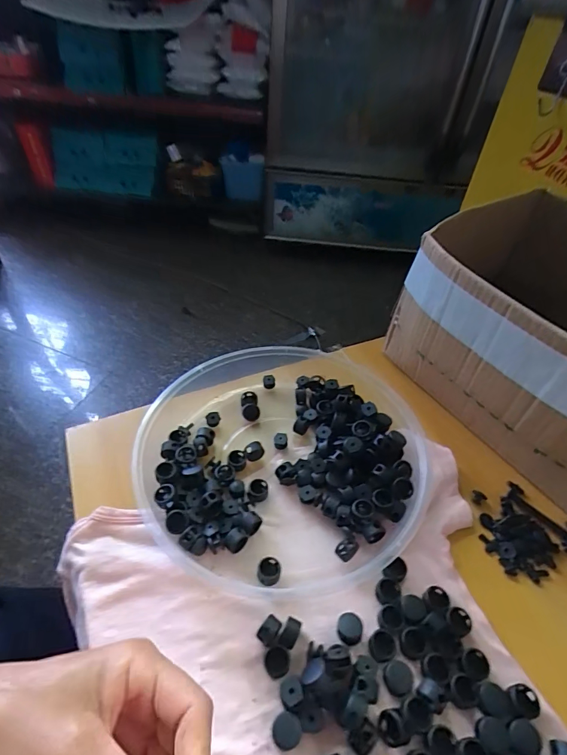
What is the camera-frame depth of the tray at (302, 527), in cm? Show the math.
Edge pixels: (131, 471), (430, 471)
Physical size across the line of sight ≈ 25.9 cm
Size in the image = 430 - 131 = 299 px
Focal length ≈ 410 px
Distance = focal length × physical size / size in the image = 410 × 25.9 / 299 = 35.5 cm
